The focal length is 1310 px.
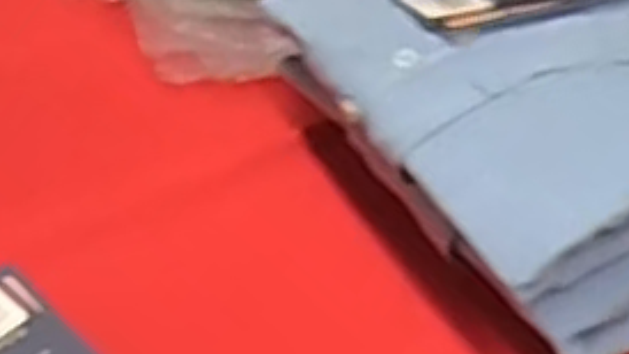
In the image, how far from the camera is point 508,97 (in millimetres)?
540

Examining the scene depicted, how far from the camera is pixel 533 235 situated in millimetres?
496

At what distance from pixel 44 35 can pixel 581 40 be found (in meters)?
0.28

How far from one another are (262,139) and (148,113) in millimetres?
60

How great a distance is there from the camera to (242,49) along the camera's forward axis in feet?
2.24

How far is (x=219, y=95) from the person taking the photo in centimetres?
66.7

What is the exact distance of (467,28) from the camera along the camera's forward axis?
1.875 ft

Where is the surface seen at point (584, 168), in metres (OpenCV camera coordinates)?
(0.105, -0.003, 0.509)

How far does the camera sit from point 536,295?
0.50m

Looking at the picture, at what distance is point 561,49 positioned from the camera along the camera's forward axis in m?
0.56

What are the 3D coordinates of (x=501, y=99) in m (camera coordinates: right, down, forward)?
(0.077, -0.032, 0.540)

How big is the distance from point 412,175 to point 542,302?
0.08 meters

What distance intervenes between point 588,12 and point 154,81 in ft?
0.73

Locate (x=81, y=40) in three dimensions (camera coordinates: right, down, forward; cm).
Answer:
(-12.1, -7.1, 68.8)

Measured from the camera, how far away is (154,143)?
0.64m

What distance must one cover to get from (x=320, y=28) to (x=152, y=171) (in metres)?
0.11

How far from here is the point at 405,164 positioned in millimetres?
537

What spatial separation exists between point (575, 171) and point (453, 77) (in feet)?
0.24
